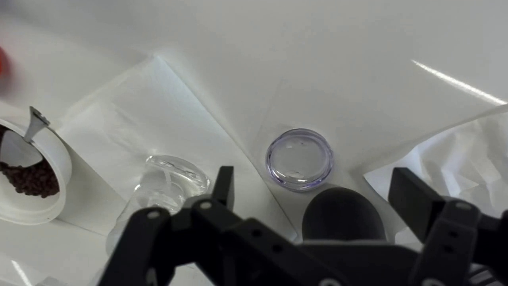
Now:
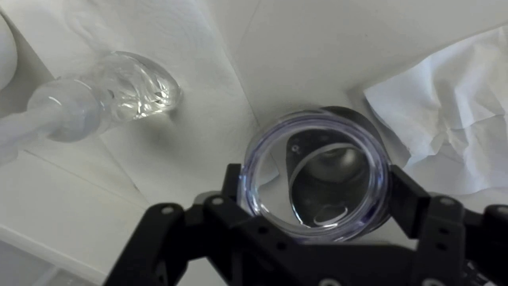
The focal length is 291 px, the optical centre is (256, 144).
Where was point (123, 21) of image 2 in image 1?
[156, 134]
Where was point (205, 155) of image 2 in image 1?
hidden
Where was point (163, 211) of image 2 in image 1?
on the gripper
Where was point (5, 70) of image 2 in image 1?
[65, 180]
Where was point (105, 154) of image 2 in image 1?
hidden
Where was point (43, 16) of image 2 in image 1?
[90, 134]
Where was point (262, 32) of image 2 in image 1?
[272, 134]
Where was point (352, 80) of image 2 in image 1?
[353, 165]
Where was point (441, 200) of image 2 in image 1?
on the gripper
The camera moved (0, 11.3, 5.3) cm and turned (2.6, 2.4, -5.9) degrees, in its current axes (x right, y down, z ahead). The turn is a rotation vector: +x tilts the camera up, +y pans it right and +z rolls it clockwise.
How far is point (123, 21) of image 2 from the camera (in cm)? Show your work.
In image 1: (156, 134)
Lens distortion: small
Without the rotation = (156, 134) rotated by (-2.6, -2.4, 5.9) degrees = (143, 136)
Parallax in y = 136 - 21 = 115 px
Pixels from centre = 136 - 144 = -8 px
Depth = (focal length * move down - pixels from centre * move ahead) / parallax = (291 * 11.3 - (-8) * 5.3) / 115 = (3288.3 - (-42.4)) / 115 = 3330.7 / 115 = 29.0 cm
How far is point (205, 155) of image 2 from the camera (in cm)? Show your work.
In image 1: hidden, so can't triangulate
Estimated depth ~ 33.9 cm
